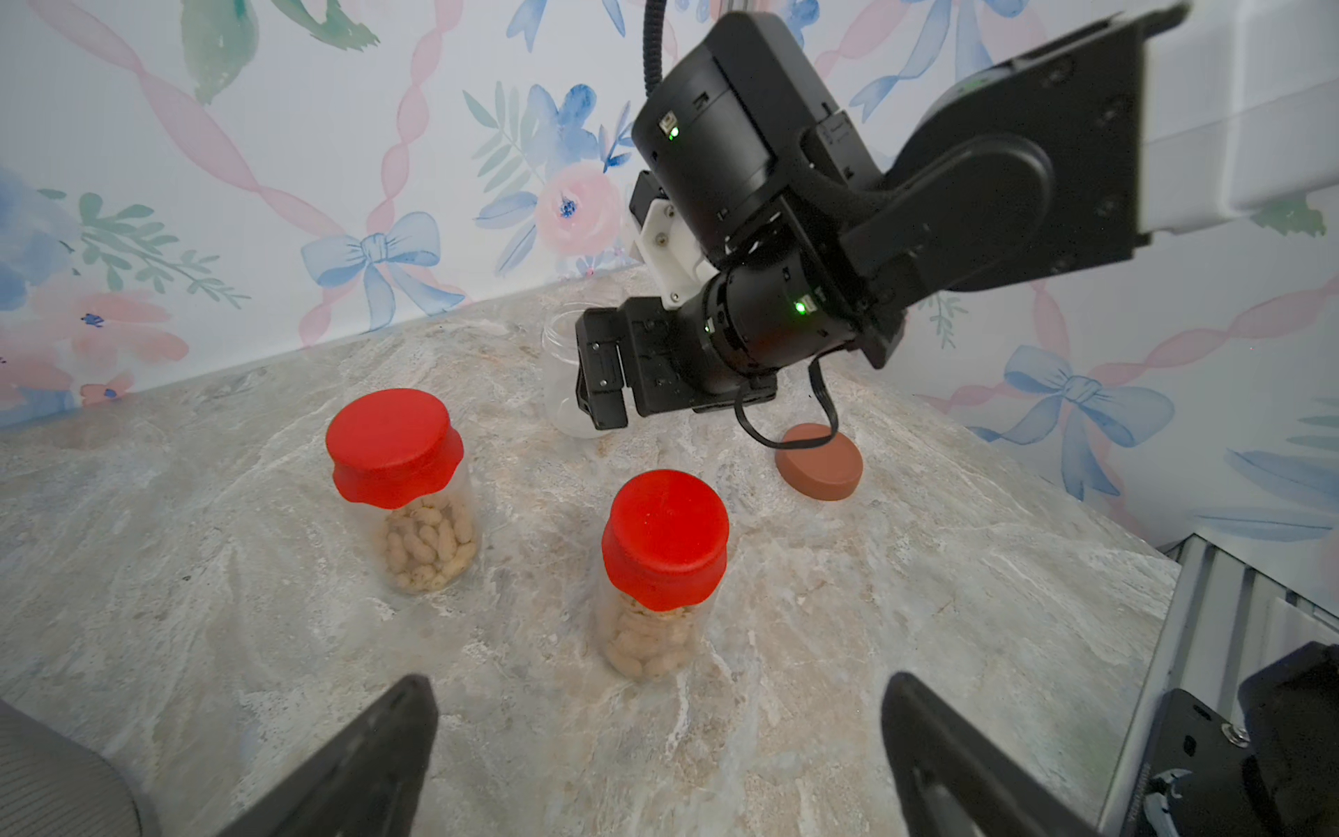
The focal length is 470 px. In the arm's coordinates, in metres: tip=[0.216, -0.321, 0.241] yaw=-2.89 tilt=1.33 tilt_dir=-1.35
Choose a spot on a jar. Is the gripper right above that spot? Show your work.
Jar: pixel (392, 440)
Spot straight below the gripper: below the image
Offset right in the image ~ -0.141 m
Offset up in the image ~ 0.156 m
Image right, in the arm's axes = (cos(yaw), sin(yaw)) = (cos(-2.89), sin(-2.89)) = (-0.969, -0.249)
Image up, in the arm's axes = (-sin(yaw), cos(yaw)) = (0.249, -0.969)
Move = offset right * image right + offset up * image up = -0.141 * (-0.969, -0.249) + 0.156 * (0.249, -0.969) = (0.175, -0.116) m
Goal = tip + move = (0.216, -0.321) + (0.175, -0.116) = (0.391, -0.437) m
Distance to move = sqrt(0.175**2 + (-0.116)**2) = 0.210 m
Lined up (within 0.02 m)? 0.210 >= 0.02, so no
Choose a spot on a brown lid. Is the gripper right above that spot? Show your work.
Brown lid: pixel (820, 472)
Spot straight below the gripper: below the image
Offset right in the image ~ 0.175 m
Offset up in the image ~ 0.269 m
Image right, in the arm's axes = (cos(yaw), sin(yaw)) = (cos(-2.89), sin(-2.89)) = (-0.969, -0.249)
Image up, in the arm's axes = (-sin(yaw), cos(yaw)) = (0.249, -0.969)
Move = offset right * image right + offset up * image up = 0.175 * (-0.969, -0.249) + 0.269 * (0.249, -0.969) = (-0.103, -0.304) m
Goal = tip + move = (0.216, -0.321) + (-0.103, -0.304) = (0.113, -0.625) m
Distance to move = sqrt((-0.103)**2 + (-0.304)**2) = 0.321 m
Lined up (within 0.02 m)? 0.321 >= 0.02, so no
